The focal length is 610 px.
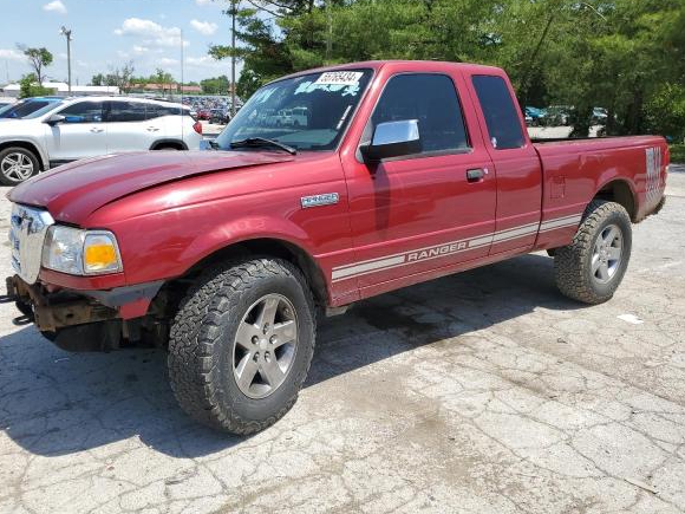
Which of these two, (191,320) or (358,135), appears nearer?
(191,320)

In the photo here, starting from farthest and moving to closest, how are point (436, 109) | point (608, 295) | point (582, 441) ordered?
1. point (608, 295)
2. point (436, 109)
3. point (582, 441)

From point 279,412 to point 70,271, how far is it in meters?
1.28

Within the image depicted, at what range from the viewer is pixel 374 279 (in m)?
3.67

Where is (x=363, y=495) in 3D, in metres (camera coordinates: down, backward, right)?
(1.04, -2.69, 0.09)

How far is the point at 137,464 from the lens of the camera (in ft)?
9.50

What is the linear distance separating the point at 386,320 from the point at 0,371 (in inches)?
108

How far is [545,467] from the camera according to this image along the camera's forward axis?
2.93 meters

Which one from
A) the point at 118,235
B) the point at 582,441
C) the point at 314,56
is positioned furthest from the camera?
the point at 314,56

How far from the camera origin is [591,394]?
369 centimetres

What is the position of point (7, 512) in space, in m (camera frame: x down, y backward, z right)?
(1.07, -2.54, -1.40)

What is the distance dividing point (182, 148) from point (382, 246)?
10.00 metres

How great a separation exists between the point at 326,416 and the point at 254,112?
2190 millimetres

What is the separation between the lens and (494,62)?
20.5m

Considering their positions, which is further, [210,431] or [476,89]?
[476,89]

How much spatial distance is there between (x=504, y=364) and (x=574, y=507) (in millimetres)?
1511

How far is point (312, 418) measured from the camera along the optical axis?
3.36 metres

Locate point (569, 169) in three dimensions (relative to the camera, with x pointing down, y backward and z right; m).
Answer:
(-0.69, -4.83, 1.79)

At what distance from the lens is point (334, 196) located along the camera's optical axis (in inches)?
131

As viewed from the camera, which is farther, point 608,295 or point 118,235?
point 608,295

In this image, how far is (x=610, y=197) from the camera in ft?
18.7

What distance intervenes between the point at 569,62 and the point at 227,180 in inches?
945

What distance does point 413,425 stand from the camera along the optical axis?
3.29 metres
